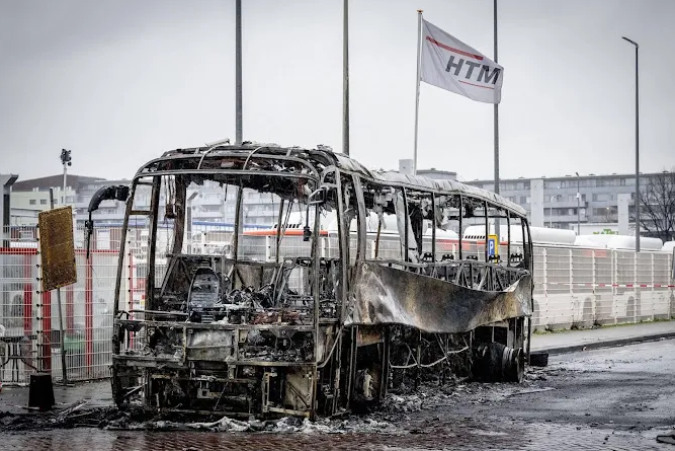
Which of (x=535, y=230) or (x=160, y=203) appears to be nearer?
(x=160, y=203)

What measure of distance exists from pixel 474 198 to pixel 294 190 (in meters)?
4.46

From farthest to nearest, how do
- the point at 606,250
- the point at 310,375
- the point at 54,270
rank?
the point at 606,250 > the point at 54,270 > the point at 310,375

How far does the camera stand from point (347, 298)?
512 inches

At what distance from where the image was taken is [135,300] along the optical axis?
61.0 ft

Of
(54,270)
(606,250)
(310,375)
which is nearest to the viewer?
(310,375)

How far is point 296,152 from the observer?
13.0m

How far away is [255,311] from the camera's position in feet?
42.1

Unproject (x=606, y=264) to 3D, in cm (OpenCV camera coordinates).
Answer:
(935, 134, 3713)

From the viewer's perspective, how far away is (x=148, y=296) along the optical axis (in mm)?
13939

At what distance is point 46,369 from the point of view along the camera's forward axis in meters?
16.5

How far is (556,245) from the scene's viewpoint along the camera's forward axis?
34.0 metres

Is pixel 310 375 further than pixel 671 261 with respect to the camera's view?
No

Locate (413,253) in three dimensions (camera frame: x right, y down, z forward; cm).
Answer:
(111, 42, 1568)

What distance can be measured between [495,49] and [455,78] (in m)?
5.04

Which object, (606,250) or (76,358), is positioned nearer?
(76,358)

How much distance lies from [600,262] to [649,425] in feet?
80.3

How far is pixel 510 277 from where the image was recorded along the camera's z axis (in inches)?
763

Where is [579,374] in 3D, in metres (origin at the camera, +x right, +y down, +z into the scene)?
(4.50, 2.77, 19.88)

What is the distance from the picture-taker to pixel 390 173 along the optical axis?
1514cm

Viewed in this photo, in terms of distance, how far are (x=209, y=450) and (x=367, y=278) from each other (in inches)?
140

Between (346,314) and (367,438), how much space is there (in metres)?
1.77

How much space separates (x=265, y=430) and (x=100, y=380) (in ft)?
19.6
